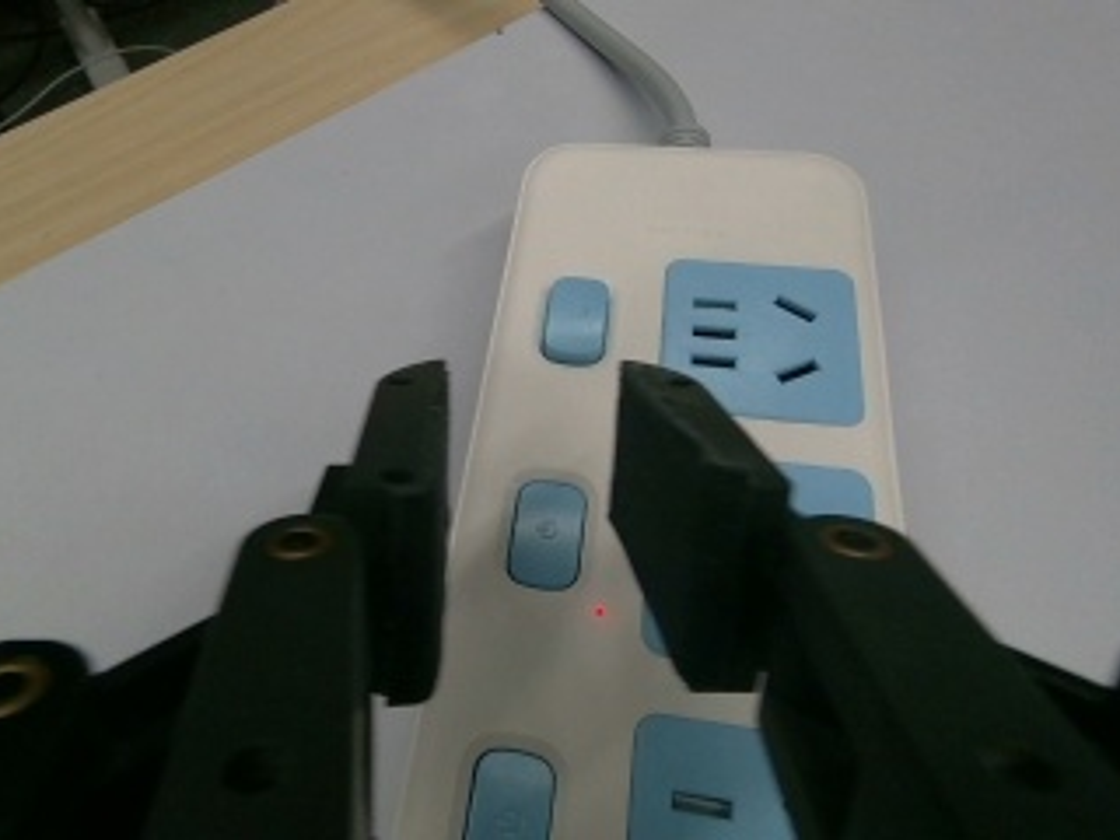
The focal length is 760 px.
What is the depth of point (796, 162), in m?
0.159
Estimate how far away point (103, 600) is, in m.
0.155
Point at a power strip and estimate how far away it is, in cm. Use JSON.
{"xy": [687, 267], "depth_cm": 14.8}
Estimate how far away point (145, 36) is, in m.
1.331
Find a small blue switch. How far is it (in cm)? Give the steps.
Location: (575, 330)
Edge pixels: (544, 322), (607, 322)
Apparent span = 607 - 544 = 63 px
Real span ≈ 1.2 cm
Distance = focal length · real span / apparent span = 760 · 1.2 / 63 = 14.5 cm
